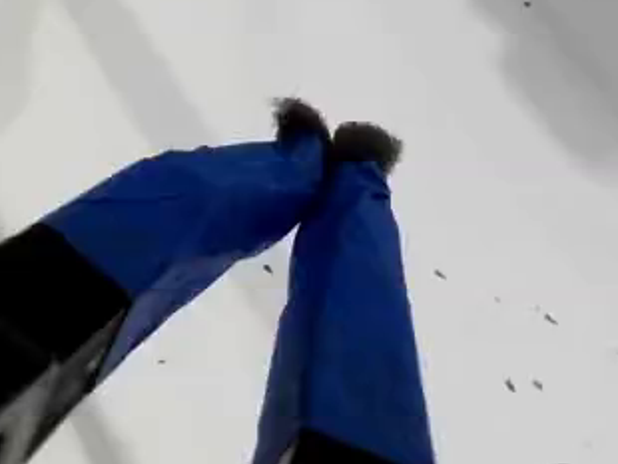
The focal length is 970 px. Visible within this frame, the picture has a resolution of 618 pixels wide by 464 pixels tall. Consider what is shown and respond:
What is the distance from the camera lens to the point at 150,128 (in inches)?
13.90

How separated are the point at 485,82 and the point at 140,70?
5.59 inches

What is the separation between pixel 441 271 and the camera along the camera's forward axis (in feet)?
0.92

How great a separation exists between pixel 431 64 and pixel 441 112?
1.3cm

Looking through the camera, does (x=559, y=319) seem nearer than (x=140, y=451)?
Yes

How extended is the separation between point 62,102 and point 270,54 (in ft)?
0.39

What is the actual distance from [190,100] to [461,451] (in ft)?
0.48

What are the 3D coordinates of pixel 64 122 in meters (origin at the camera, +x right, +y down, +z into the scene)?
(-0.097, -0.044, 0.389)

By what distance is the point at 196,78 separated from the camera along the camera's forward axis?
1.074 feet

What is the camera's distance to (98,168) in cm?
38.2

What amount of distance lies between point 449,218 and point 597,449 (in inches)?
2.94

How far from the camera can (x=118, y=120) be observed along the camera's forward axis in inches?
14.36

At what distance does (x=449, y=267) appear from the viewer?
27.9 cm

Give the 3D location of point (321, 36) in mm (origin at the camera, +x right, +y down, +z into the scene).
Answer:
(4, -57, 285)

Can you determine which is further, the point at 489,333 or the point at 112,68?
the point at 112,68

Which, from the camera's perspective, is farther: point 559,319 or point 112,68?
point 112,68

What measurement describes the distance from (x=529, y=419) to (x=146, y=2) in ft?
0.61

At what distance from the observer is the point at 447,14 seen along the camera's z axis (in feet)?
0.84

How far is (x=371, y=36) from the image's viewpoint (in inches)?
10.74

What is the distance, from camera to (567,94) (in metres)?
0.24

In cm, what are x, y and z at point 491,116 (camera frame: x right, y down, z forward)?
(4.8, -3.0, 25.6)
